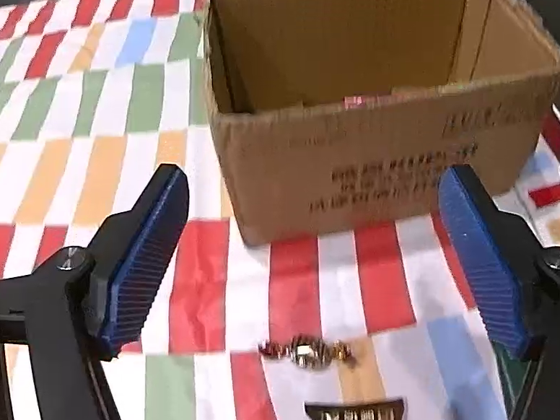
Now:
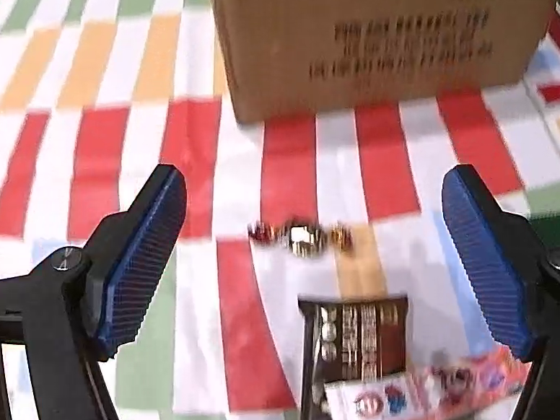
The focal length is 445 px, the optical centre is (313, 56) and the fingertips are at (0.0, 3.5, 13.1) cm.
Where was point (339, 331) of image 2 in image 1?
out of view
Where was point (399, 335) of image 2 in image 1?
out of view
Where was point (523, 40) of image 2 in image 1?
[513, 159]
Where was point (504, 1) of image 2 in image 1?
[493, 131]
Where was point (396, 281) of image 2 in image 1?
[393, 386]
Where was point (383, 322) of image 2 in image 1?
out of view
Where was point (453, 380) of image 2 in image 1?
out of view
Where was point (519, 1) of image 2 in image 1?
[508, 130]
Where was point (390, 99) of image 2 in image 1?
[387, 219]
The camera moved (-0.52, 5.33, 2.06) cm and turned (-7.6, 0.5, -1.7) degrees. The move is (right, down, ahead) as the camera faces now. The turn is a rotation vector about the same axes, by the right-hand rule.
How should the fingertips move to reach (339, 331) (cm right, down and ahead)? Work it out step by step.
Same point in image 1: out of view, so can't triangulate
Estimated depth ≈ 20.5 cm
Right of the camera ≈ 1.4 cm
Down from the camera ≈ 14.7 cm
Offset = (right, down, depth) - fingertips = (1.4, 14.7, 20.5) - (0.0, 3.5, 13.1) = (1.4, 11.2, 7.4) cm
Between the fingers? no
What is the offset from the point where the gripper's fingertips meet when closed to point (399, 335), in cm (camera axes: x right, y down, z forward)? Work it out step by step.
Same point in image 1: out of view, so can't triangulate
Estimated depth ≈ 20.5 cm
Right of the camera ≈ 4.7 cm
Down from the camera ≈ 15.2 cm
Offset = (right, down, depth) - fingertips = (4.7, 15.2, 20.5) - (0.0, 3.5, 13.1) = (4.7, 11.7, 7.4) cm
Between the fingers? no
